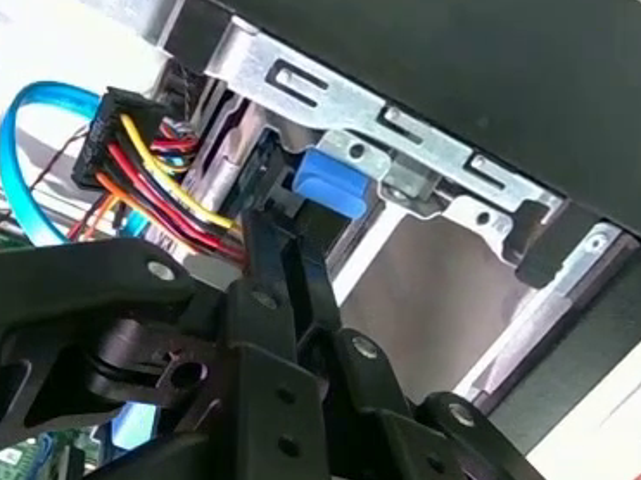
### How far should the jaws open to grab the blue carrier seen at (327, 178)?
Something like 1 cm.

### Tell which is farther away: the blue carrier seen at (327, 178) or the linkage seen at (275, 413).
The blue carrier is more distant.

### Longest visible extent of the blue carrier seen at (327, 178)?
That's around 2 cm.

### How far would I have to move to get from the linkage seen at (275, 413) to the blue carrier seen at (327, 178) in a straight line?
About 8 cm apart.

